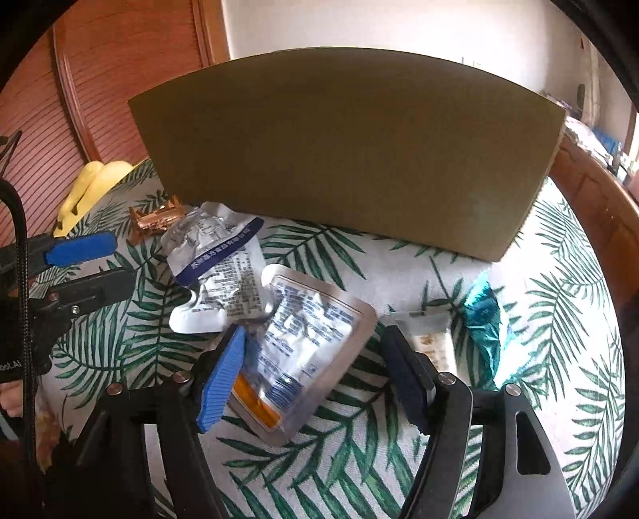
Taking depth into account, what's the distance between the small pale packet at pixel (431, 343) and the orange strip at pixel (257, 402)? Roughly is fine. Say it as you would aloud.
Answer: Nine centimetres.
What depth would a depth sensor at the camera report for the spot at pixel (417, 309)? Roughly is fine. Say it as you would aloud.
Answer: Thirteen centimetres.
Distance of the spot at pixel (447, 305) relative to the teal foil wrapper at pixel (483, 311)? Roughly is fine. Say it as you would aloud.
Answer: Three centimetres.
Does the orange strip at pixel (257, 402) sit beyond the 20 centimetres mark from the camera? Reply YES or NO.
Answer: NO.
Can you tell me whether the smaller white-and-silver packet at pixel (224, 295) or the small pale packet at pixel (431, 343) is closer to the camera?
Answer: The small pale packet.
Find the distance between the teal foil wrapper at pixel (483, 311) and the camera. Roughly is fine. Say it as you would aloud.
Answer: Eleven centimetres.
The spot at pixel (326, 198) vs the spot at pixel (283, 121): is the first one farther from the camera? Reply YES or NO.
Answer: YES.
Say the depth of the spot at pixel (447, 305). Roughly is fine. Say it as you would aloud.
Answer: Thirteen centimetres.
